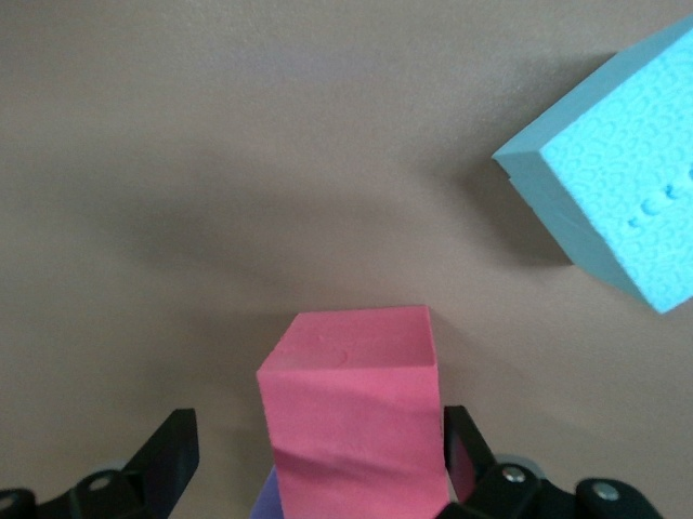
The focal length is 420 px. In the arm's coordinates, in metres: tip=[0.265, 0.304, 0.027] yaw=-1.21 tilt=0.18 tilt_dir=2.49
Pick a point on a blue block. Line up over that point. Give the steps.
Blue block: at (617, 207)
Going straight down, the gripper lands at: (321, 413)
Gap right in the image: about 0.088 m
Gap up in the image: about 0.082 m
Image right, in the arm's axes = (cos(yaw), sin(yaw)) = (cos(-1.21), sin(-1.21)) = (0.353, -0.936)
Image up, in the arm's axes = (-sin(yaw), cos(yaw)) = (0.936, 0.353)
Move = gap right * image right + gap up * image up = 0.088 * (0.353, -0.936) + 0.082 * (0.936, 0.353) = (0.108, -0.053) m
Goal = tip + move = (0.265, 0.304) + (0.108, -0.053) = (0.373, 0.251) m
Distance to move = sqrt(0.108^2 + (-0.053)^2) = 0.120 m
Lined up to begin with (within 0.02 m)? 0.120 >= 0.02, so no
